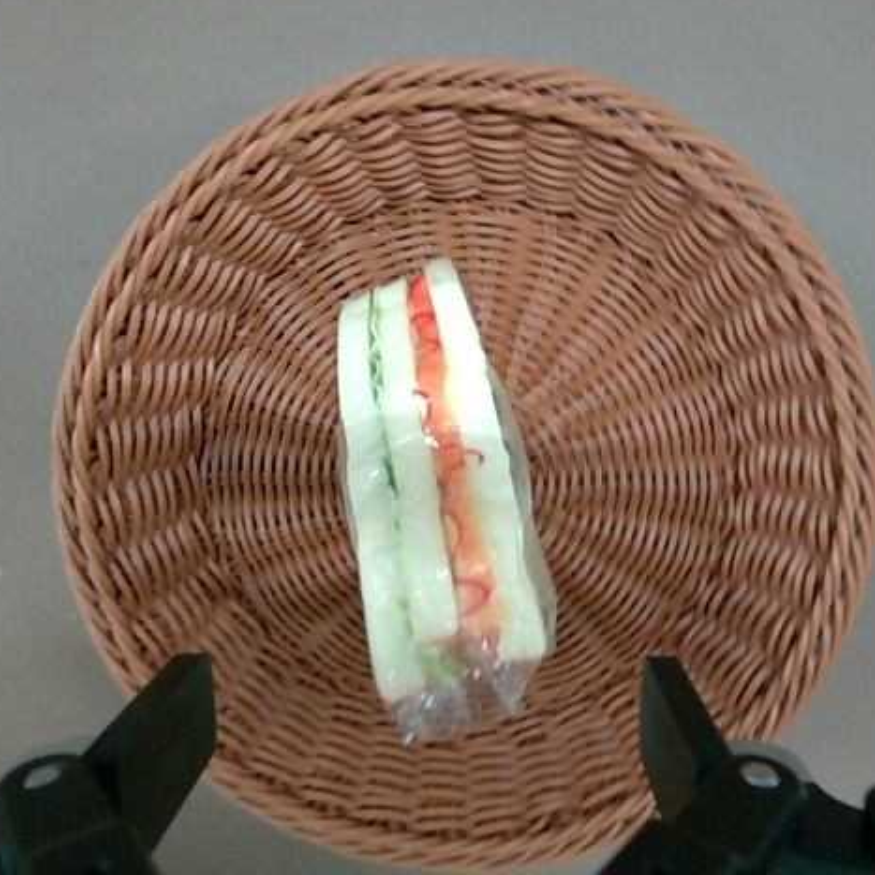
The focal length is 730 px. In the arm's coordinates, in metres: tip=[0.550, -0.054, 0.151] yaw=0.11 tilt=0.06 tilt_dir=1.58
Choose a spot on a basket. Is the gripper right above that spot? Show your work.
Basket: at (688, 351)
Going straight down, the gripper lands at: (438, 628)
Offset right in the image ≈ 0.095 m
Offset up in the image ≈ 0.071 m
Image right, in the arm's axes = (cos(yaw), sin(yaw)) = (cos(0.11), sin(0.11)) = (0.994, 0.110)
Image up, in the arm's axes = (-sin(yaw), cos(yaw)) = (-0.110, 0.994)
Move = offset right × image right + offset up × image up = 0.095 × (0.994, 0.110) + 0.071 × (-0.110, 0.994) = (0.087, 0.081) m
Target = tip + move = (0.550, -0.054) + (0.087, 0.081) = (0.637, 0.027) m
Length of the move = √(0.087² + 0.081²) = 0.119 m
Lined up (within 0.02 m)? 0.119 ≥ 0.02, so no
